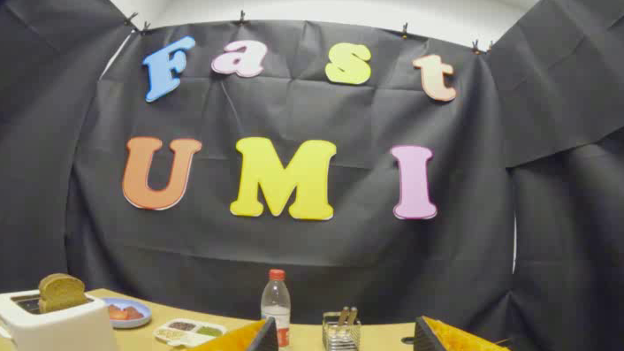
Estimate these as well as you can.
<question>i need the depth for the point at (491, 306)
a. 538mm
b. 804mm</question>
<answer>b</answer>
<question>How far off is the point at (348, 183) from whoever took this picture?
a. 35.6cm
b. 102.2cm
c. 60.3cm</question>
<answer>b</answer>
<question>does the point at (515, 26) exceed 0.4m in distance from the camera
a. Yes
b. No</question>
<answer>a</answer>
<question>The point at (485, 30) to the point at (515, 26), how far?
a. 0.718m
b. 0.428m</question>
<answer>b</answer>
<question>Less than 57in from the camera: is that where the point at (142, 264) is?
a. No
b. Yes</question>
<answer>b</answer>
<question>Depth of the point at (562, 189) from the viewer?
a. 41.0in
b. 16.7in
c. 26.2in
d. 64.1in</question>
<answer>c</answer>
